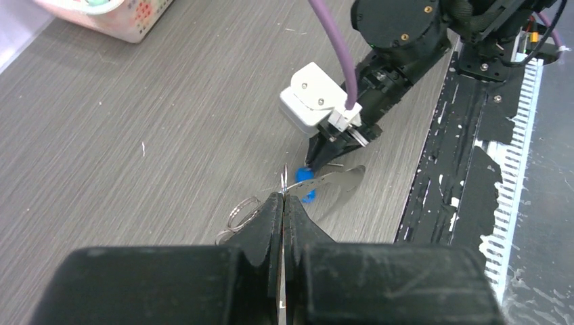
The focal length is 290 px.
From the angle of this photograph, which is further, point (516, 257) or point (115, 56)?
point (115, 56)

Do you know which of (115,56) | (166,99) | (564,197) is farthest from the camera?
(115,56)

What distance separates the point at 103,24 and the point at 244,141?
0.290 metres

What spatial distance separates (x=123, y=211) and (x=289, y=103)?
30.0 cm

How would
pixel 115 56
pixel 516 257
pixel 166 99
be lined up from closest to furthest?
1. pixel 516 257
2. pixel 166 99
3. pixel 115 56

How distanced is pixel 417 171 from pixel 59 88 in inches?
23.01

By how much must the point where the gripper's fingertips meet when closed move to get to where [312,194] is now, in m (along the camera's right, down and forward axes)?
(0.036, 0.022, 0.235)

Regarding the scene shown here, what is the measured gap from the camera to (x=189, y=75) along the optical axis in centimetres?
48.2

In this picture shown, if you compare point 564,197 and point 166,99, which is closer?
point 564,197

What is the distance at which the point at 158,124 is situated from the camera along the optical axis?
44.9cm

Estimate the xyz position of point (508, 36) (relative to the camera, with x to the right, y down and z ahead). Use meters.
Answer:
(0.337, -0.195, 0.440)

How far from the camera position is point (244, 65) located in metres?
0.482

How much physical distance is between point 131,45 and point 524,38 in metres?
0.662

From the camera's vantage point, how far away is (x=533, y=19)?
47.1cm

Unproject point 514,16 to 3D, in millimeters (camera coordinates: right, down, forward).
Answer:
(324, -211, 413)

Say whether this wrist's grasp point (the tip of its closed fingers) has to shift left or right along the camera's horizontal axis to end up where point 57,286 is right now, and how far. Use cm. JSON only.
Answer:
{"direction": "left", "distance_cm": 2.3}

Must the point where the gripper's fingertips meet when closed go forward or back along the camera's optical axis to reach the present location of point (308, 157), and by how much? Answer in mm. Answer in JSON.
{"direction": "forward", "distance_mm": 233}

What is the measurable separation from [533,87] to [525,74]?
24 millimetres

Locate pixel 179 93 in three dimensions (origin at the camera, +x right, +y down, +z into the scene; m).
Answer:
(-0.172, -0.115, 0.469)

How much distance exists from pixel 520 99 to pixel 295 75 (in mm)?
381

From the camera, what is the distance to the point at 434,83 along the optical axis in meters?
0.445

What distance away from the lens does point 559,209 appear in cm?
36.0

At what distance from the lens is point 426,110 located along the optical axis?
428 mm

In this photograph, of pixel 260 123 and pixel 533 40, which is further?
pixel 533 40

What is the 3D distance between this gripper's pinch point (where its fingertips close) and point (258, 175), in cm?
25.9

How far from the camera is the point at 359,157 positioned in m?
0.407

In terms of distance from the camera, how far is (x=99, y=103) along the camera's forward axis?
471 mm
